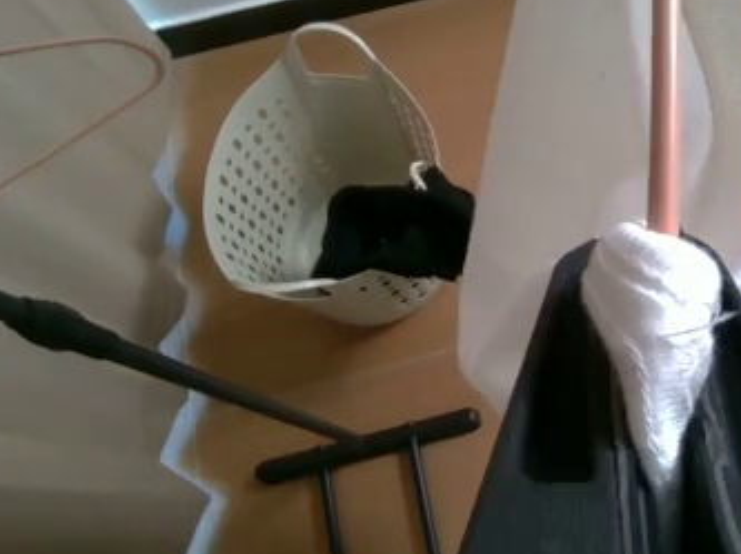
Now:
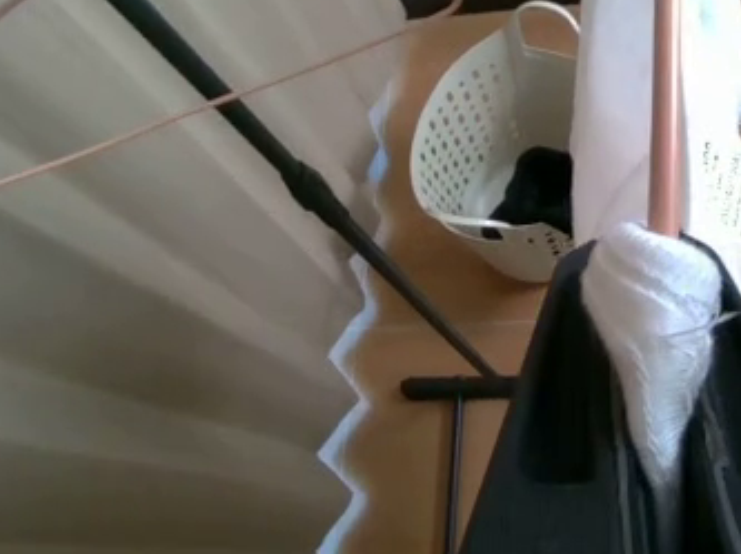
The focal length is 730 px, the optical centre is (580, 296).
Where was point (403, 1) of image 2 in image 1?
[163, 38]
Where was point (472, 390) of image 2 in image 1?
[336, 458]
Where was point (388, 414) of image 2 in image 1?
[249, 506]
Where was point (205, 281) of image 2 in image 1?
out of view
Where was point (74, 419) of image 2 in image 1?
out of view
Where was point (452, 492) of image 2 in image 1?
out of view
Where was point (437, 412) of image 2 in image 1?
[303, 491]
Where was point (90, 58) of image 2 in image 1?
out of view
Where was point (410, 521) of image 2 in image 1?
out of view
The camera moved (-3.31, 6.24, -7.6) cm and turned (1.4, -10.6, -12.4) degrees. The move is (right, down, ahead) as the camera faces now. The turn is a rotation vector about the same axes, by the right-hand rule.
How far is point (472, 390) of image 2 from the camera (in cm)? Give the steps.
In image 1: (336, 458)
Lens distortion: small
With the camera's turn undone = (336, 458) rotated by (-1.4, 10.6, 12.4) degrees = (448, 429)
Shift in y = 429 - 390 = 39 px
Pixels from centre = 429 - 296 = 133 px
Depth = (focal length * move down - pixels from centre * move ahead) / shift = (730 * 6.24 - 133 * (-7.6)) / 39 = (4555.2 - (-1010.8)) / 39 = 5566 / 39 = 142.7 cm
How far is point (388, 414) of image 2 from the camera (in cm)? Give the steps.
In image 1: (249, 506)
Lens distortion: small
With the camera's turn undone = (249, 506) rotated by (-1.4, 10.6, 12.4) degrees = (363, 453)
Shift in y = 453 - 414 = 39 px
Pixels from centre = 453 - 296 = 157 px
Depth = (focal length * move down - pixels from centre * move ahead) / shift = (730 * 6.24 - 157 * (-7.6)) / 39 = (4555.2 - (-1193.2)) / 39 = 5748.4 / 39 = 147.4 cm
